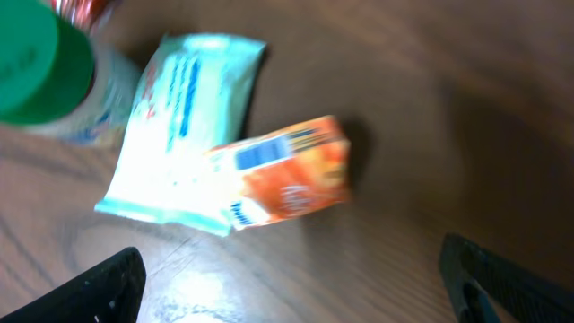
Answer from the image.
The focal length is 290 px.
Work out which of point (176, 97) and point (265, 178) is closer to the camera.
Answer:
Point (265, 178)
Range to point (214, 53)?
Answer:
186 mm
How far do you reckon point (214, 53) is from point (17, 301)?
Answer:
218 mm
Could you estimate how far point (507, 255) is from the camera?
Answer:
174 mm
From where the camera sits, does point (17, 301) lie nearer than point (322, 139)? Reply YES or NO.
Answer:
NO
Please tell me the depth of point (421, 270) as seen from the camera.
Answer:
177 mm
What is the direct line distance between point (421, 270) and point (265, 178)?
Answer:
116 mm
